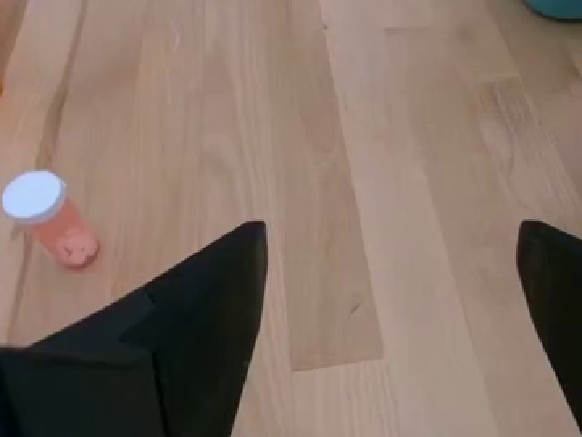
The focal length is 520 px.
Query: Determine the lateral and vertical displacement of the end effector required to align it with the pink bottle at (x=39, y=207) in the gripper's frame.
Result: Left: 15.1 centimeters; down: 5.3 centimeters
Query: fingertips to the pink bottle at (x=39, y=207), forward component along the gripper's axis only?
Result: About 12.0 centimeters
